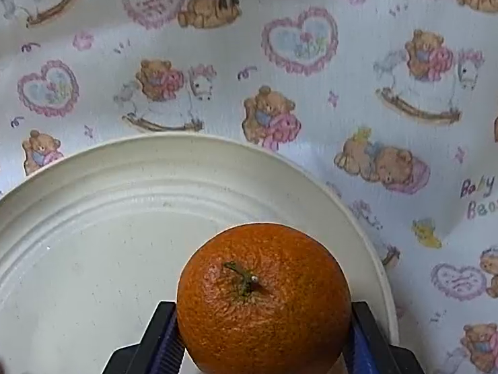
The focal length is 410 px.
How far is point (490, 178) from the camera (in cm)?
20.2
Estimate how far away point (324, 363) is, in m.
0.101
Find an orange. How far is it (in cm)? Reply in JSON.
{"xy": [264, 308], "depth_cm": 9.6}
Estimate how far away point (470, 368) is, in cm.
13.6
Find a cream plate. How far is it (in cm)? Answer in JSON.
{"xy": [59, 277], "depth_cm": 16.7}
